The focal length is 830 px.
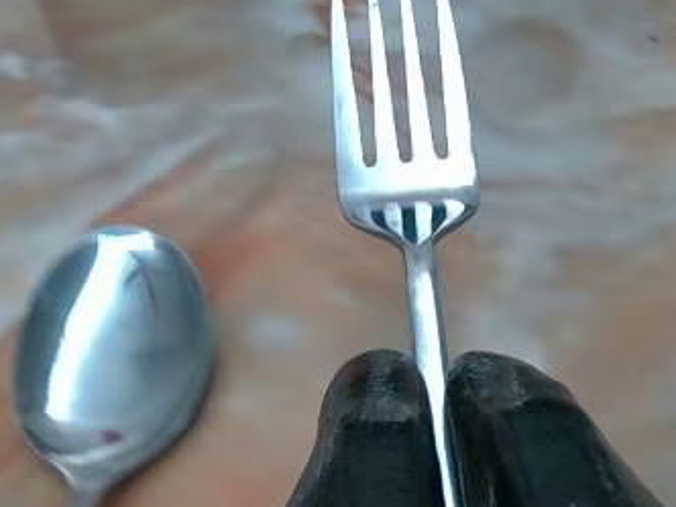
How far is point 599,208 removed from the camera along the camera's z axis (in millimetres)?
197

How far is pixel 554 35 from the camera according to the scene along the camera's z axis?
274 mm

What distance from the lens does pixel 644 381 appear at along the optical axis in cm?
15.2

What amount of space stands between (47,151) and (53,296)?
0.10m

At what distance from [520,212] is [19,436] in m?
0.12

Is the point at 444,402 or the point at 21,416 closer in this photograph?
the point at 444,402

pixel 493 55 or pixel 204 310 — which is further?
pixel 493 55

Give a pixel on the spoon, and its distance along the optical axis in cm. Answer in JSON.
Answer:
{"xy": [108, 345], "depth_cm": 15.3}

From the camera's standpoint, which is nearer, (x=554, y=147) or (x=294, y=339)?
(x=294, y=339)

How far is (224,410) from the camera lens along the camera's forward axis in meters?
0.16

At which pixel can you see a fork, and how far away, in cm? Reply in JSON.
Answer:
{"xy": [408, 194], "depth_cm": 13.6}

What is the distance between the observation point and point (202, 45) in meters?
0.30

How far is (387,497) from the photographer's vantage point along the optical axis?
6.6 cm

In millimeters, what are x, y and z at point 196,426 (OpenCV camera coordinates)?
(-27, 33, 157)

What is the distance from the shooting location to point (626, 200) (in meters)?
0.20

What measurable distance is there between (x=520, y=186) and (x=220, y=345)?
0.09m

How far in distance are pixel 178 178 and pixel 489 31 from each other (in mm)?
120

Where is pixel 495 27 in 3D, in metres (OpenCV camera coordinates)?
(0.053, -0.076, 0.284)

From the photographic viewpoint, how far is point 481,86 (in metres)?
0.25
